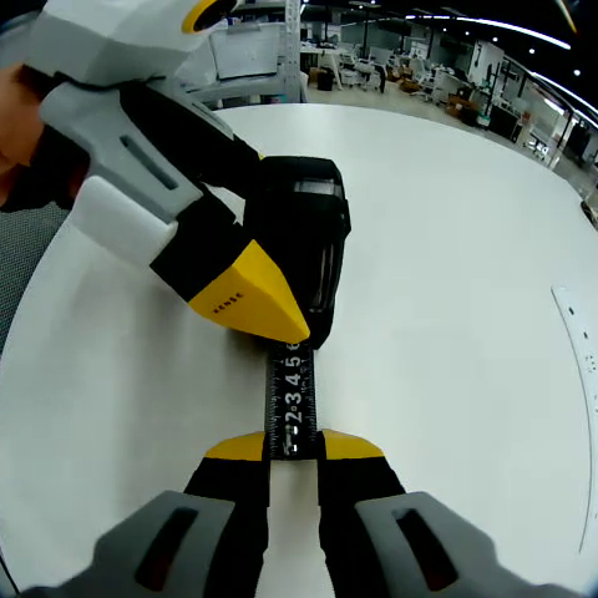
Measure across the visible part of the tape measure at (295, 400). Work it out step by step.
Real size ≈ 2.2 cm
Edge pixels: (267, 400), (314, 400)
Size in pixels = 314 - 267 = 47 px
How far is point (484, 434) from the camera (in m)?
0.12
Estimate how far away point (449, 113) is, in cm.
277.9
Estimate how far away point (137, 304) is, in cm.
16.8
